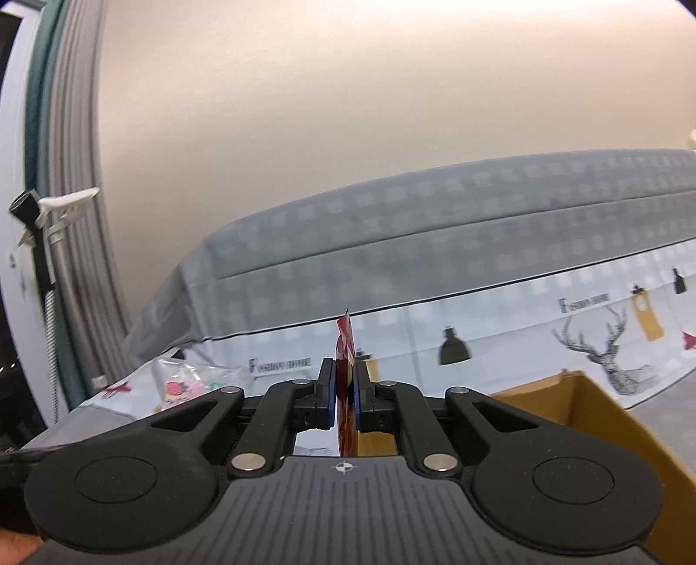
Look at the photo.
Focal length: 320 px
Point (223,403) is how far from the camera? [centimetres] Use a full sentence. The distance between the lens and point (223,403) is 8.0 cm.
Report the depth value at point (199,265). [centimetres] Use a full sentence. Relative to the camera, point (199,265) sits at a depth of 66.6 cm.
Let me know the depth of point (419,224). [centimetres] Use a full sentence. Point (419,224) is at a depth of 59.8 cm.
Range to point (601,130)? [centimetres] Use a full sentence. Point (601,130) appears at a camera distance of 60.5 cm.
I'd like to know the distance between point (213,258) and point (168,44). [centimetres] Use a full sentence. distance from point (213,258) to point (168,44) is roughly 81.9 cm
